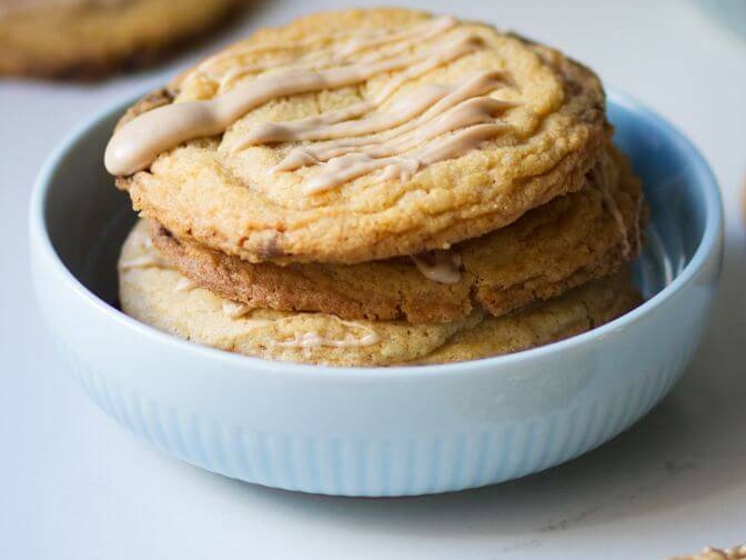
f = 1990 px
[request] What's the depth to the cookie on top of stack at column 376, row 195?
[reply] Around 37.3 centimeters.
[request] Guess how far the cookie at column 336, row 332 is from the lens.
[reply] Estimated at 37.9 centimeters.
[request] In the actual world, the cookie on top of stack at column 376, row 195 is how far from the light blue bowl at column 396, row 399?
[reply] Somewhere around 3.9 centimeters.
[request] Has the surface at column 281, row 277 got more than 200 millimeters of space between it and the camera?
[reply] Yep.
